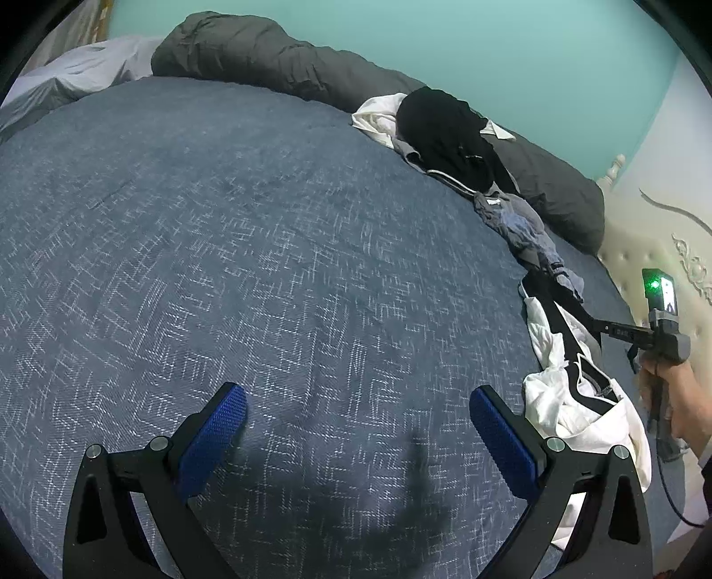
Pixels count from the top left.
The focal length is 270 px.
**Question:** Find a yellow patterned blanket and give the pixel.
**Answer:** not found

